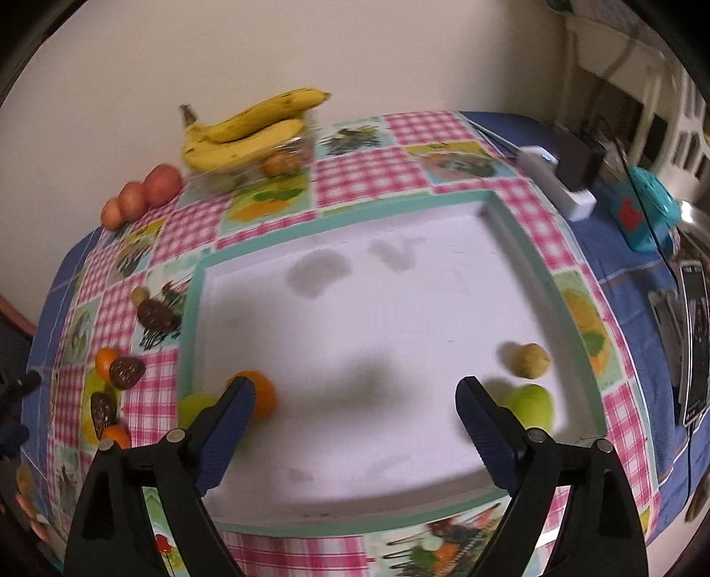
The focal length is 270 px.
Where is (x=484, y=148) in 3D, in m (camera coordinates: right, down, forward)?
(0.185, -0.222, 0.308)

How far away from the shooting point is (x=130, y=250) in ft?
1.059

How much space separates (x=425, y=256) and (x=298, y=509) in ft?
0.717

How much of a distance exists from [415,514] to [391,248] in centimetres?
20.4

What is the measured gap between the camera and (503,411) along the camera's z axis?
0.078 m

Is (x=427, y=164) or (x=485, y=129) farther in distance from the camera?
(x=485, y=129)

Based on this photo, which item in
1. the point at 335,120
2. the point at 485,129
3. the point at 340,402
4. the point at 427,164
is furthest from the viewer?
the point at 335,120

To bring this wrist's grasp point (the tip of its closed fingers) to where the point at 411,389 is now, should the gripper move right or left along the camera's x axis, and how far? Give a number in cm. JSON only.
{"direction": "right", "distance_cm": 3.7}

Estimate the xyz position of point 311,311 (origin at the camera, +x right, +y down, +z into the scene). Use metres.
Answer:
(-0.034, 0.005, 0.214)

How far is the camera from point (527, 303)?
187 mm

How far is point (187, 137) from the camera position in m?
0.272

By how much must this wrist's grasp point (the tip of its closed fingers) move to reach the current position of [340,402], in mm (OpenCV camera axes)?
(-10, 29, 47)

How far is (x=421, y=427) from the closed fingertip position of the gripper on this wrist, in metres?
0.068

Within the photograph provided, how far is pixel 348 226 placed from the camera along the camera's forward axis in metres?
0.234

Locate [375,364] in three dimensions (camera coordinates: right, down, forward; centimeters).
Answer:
(1.5, 4.1, 18.6)

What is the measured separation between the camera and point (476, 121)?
0.350m

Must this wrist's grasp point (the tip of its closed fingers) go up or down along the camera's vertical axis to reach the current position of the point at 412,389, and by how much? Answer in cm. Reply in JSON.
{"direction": "down", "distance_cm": 2.0}

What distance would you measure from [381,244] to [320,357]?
0.112m

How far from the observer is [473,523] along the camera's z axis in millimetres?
121

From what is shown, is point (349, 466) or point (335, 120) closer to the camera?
point (349, 466)

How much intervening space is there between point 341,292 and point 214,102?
417 mm

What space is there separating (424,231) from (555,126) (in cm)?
47.7

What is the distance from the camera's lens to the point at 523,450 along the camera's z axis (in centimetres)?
6.1

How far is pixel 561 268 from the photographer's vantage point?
19.9 centimetres

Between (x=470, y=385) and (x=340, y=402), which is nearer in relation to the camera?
(x=470, y=385)

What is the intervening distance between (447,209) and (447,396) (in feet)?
0.537

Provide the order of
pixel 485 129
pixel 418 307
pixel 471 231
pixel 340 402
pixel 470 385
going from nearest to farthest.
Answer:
pixel 470 385 → pixel 340 402 → pixel 418 307 → pixel 471 231 → pixel 485 129
